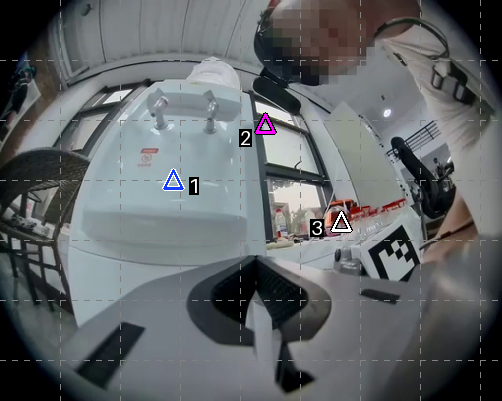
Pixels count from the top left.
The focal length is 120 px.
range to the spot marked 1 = 164 millimeters
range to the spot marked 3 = 833 millimeters
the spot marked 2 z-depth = 1308 millimeters
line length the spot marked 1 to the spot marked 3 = 1101 millimeters
